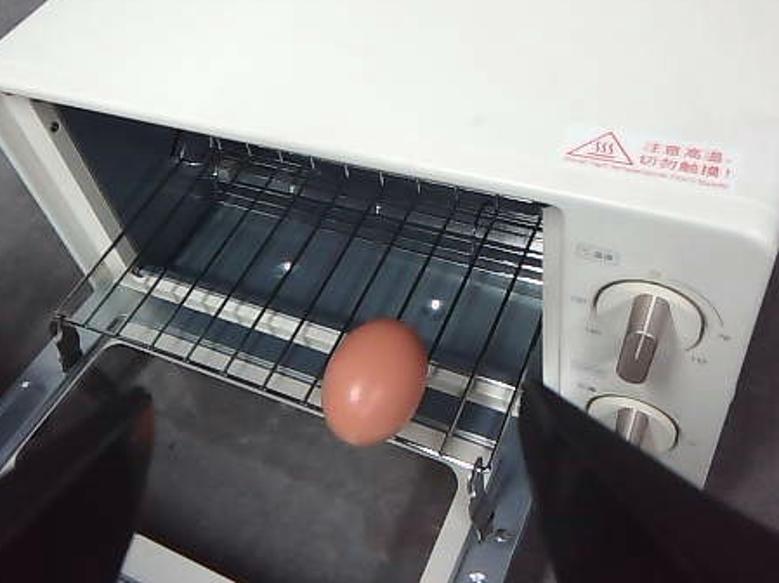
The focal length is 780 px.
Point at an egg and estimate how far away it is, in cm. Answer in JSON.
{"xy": [373, 387], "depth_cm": 35.0}
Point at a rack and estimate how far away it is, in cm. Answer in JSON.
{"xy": [248, 254], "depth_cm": 52.7}
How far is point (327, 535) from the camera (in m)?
0.400
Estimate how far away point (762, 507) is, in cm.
37.0
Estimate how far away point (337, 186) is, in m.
0.542
